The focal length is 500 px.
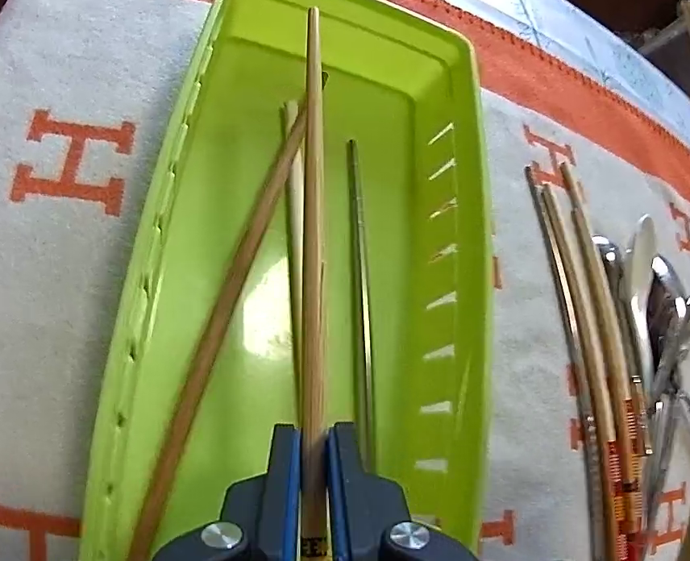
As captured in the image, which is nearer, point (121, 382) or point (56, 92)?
point (121, 382)

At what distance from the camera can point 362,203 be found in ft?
0.703

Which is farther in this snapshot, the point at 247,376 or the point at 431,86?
the point at 431,86

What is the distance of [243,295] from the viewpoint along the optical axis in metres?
0.181

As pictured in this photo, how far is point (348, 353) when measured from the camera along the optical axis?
0.192m

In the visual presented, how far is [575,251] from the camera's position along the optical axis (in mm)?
273

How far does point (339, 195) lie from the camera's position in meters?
0.213

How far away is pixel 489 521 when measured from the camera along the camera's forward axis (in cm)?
19.7

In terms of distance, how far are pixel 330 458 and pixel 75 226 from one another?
0.129 m

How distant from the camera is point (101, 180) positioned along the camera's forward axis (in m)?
0.174

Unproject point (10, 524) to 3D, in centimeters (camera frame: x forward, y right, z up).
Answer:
(12.4, -11.1, -8.1)

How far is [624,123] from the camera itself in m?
0.361

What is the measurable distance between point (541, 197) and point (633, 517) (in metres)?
0.195

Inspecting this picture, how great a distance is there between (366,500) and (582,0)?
1157 mm

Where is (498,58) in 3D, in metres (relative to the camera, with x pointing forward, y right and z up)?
(0.306, 0.107, 0.153)

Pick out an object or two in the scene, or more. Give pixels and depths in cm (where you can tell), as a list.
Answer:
- bamboo chopstick (313,222): 13.7 cm
- pale chopstick (293,149)
- metal chopstick (361,270): 20.4 cm
- darker brown chopstick (226,318): 17.3 cm
- lime-green plastic tray (460,93): 21.4 cm

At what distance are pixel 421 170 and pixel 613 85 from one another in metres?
0.301

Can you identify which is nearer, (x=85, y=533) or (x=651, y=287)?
(x=85, y=533)
